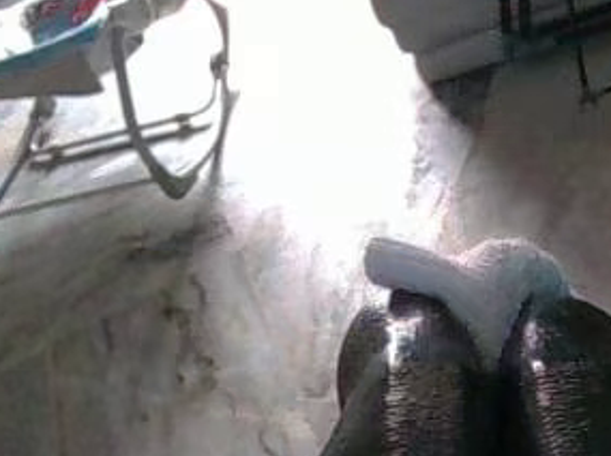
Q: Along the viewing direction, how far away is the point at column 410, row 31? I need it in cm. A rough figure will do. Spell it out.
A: One hundred twenty-seven centimetres.
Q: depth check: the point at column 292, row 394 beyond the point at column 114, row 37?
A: No.
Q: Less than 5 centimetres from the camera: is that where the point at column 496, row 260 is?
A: No.
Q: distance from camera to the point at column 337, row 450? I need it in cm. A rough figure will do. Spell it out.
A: Seven centimetres.
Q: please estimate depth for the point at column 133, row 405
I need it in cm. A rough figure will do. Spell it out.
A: One hundred four centimetres.
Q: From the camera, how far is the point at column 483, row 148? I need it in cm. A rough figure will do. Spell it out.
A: One hundred seventeen centimetres.
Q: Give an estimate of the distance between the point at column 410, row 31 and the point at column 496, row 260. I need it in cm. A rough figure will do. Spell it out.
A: One hundred twenty-three centimetres.
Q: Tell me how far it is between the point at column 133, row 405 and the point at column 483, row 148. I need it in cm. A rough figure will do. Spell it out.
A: Fifty-six centimetres.
